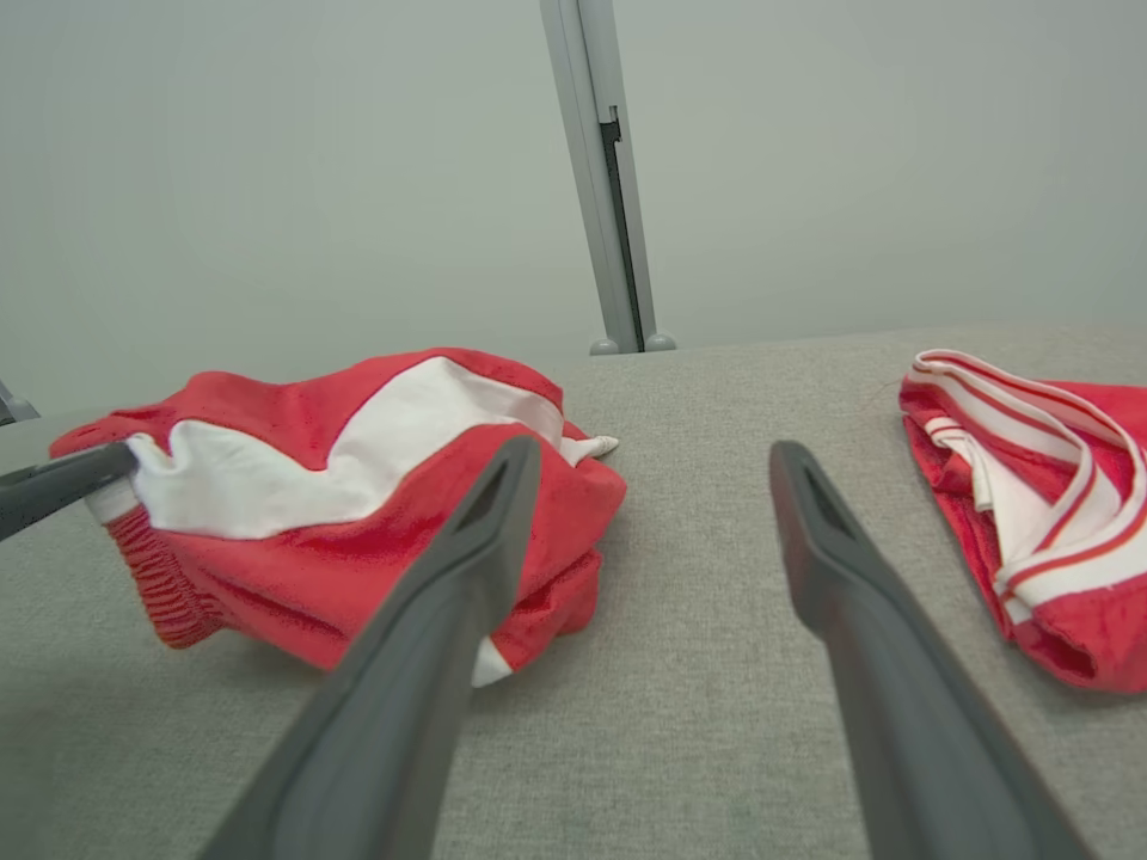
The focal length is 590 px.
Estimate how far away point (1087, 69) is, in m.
0.531
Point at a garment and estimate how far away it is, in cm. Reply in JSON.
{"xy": [289, 497], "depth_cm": 18.0}
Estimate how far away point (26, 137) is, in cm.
65.3
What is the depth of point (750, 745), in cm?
18.0
